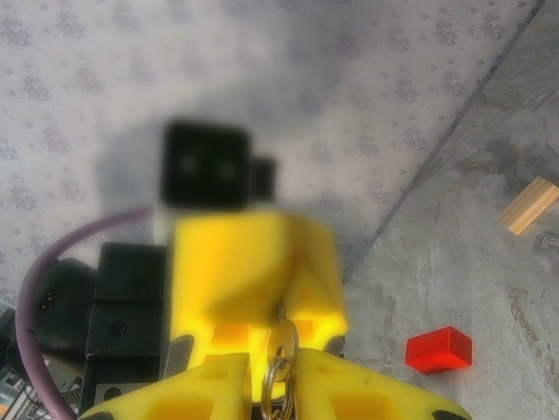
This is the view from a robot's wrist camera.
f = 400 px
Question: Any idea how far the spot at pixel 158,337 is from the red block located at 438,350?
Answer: 0.322 meters

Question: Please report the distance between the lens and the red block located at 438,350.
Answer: 0.385 meters

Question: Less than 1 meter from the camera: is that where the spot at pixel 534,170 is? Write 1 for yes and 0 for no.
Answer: 1

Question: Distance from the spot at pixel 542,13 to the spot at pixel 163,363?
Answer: 0.782 meters

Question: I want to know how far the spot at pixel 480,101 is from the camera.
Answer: 0.655 meters

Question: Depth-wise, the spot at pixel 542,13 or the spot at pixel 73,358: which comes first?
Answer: The spot at pixel 73,358

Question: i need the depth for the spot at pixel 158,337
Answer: 0.150 meters

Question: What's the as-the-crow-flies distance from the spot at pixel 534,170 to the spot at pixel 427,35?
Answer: 0.352 meters

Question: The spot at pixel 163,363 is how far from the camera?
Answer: 0.108 meters

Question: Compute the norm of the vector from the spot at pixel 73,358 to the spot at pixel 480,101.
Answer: 0.680 meters

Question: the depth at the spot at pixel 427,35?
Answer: 0.695 meters

